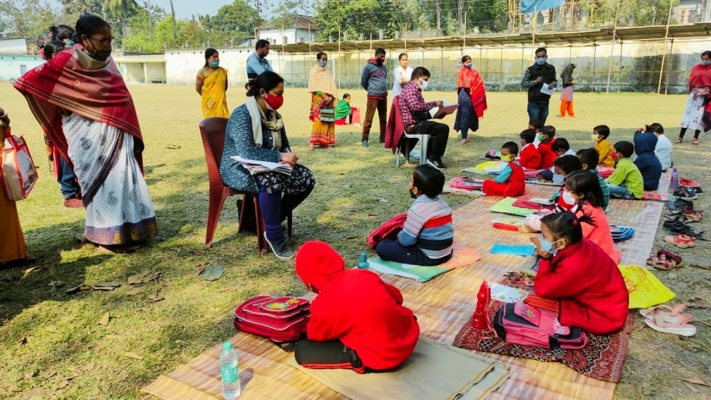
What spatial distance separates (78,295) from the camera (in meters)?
3.63

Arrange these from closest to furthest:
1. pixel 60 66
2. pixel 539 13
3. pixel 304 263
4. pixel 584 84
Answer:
pixel 304 263 < pixel 60 66 < pixel 584 84 < pixel 539 13

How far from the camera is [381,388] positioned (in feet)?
8.10

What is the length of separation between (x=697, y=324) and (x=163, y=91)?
31175 millimetres

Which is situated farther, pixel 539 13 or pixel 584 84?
pixel 539 13

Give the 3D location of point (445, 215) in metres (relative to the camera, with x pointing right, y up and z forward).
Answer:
(0.70, -0.12, 3.95)

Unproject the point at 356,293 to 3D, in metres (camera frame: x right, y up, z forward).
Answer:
(0.01, -0.44, 2.40)

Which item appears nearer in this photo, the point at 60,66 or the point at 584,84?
the point at 60,66

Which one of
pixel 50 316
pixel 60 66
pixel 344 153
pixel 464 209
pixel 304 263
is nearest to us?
pixel 304 263

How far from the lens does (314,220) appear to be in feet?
18.0

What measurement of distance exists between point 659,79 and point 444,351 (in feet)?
82.8

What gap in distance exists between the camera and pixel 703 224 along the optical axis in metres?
5.30

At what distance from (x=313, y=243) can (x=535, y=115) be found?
843cm

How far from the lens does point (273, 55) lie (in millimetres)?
35094

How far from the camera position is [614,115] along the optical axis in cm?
1484

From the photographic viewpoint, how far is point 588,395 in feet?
8.19

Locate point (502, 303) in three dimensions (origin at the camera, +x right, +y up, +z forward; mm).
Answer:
(1011, -709, 3455)

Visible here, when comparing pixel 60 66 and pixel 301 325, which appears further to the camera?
pixel 60 66

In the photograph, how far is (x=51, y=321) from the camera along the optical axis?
327 cm

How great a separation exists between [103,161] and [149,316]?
5.33ft

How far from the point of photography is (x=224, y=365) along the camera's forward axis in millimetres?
2463

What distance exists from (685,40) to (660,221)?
73.4ft

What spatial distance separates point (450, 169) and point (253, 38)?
177ft
